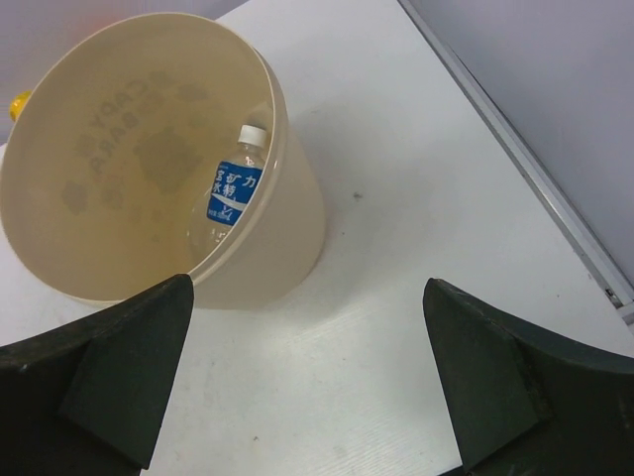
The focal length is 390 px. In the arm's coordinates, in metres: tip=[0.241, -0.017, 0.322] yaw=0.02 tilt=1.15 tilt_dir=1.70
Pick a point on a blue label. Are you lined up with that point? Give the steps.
Blue label: at (236, 180)
Going straight down, the gripper lands at: (377, 325)
Gap right in the image: about -0.138 m
Gap up in the image: about 0.150 m
Image right, in the arm's axes = (cos(yaw), sin(yaw)) = (cos(0.02), sin(0.02)) = (1.000, 0.020)
Image up, in the arm's axes = (-sin(yaw), cos(yaw)) = (-0.020, 1.000)
Move = gap right * image right + gap up * image up = -0.138 * (1.000, 0.020) + 0.150 * (-0.020, 1.000) = (-0.141, 0.147) m
Target = tip + move = (0.241, -0.017) + (-0.141, 0.147) = (0.100, 0.130) m
Length of the move = sqrt((-0.141)^2 + 0.147^2) = 0.204 m
Lined up (within 0.02 m)? 0.204 >= 0.02, so no
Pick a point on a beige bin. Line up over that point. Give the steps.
Beige bin: at (122, 136)
Going straight down, the gripper lands at: (377, 325)
Gap right in the image: about -0.239 m
Gap up in the image: about 0.184 m
Image right, in the arm's axes = (cos(yaw), sin(yaw)) = (cos(0.02), sin(0.02)) = (1.000, 0.020)
Image up, in the arm's axes = (-sin(yaw), cos(yaw)) = (-0.020, 1.000)
Move = gap right * image right + gap up * image up = -0.239 * (1.000, 0.020) + 0.184 * (-0.020, 1.000) = (-0.243, 0.179) m
Target = tip + move = (0.241, -0.017) + (-0.243, 0.179) = (-0.002, 0.162) m
Length of the move = sqrt((-0.243)^2 + 0.179^2) = 0.302 m
Lined up already (within 0.02 m)? 0.302 >= 0.02, so no
